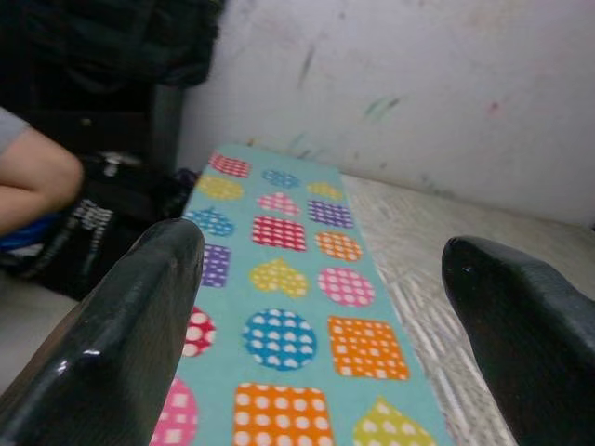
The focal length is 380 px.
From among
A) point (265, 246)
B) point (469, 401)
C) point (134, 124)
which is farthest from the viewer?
point (134, 124)

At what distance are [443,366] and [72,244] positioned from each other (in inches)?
39.55

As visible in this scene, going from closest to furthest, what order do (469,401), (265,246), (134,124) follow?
1. (469,401)
2. (265,246)
3. (134,124)

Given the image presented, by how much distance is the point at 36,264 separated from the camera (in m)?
1.08

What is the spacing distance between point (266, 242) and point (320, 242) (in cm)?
14.8

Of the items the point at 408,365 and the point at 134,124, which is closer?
the point at 408,365

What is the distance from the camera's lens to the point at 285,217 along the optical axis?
3.381 ft

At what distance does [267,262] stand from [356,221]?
40.0 cm

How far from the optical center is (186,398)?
51.3cm

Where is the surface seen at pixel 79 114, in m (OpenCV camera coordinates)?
(-0.581, -0.283, 0.999)

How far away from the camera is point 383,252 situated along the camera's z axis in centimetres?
102.4

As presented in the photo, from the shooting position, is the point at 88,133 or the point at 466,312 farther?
the point at 88,133

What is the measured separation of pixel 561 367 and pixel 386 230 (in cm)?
110.2

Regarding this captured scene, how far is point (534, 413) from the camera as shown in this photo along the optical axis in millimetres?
67

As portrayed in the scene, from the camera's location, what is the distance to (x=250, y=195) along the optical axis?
1087 millimetres

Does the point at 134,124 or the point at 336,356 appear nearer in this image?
the point at 336,356

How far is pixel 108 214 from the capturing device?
1069mm

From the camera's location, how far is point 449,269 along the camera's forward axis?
0.328ft

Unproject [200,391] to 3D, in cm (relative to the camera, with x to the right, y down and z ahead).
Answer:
(-13.9, 23.6, 52.7)

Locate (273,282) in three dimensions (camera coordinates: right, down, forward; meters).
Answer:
(-0.054, 0.124, 0.787)

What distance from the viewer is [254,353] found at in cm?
61.3

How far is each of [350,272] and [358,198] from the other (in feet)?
1.54

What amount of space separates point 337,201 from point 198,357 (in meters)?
0.76
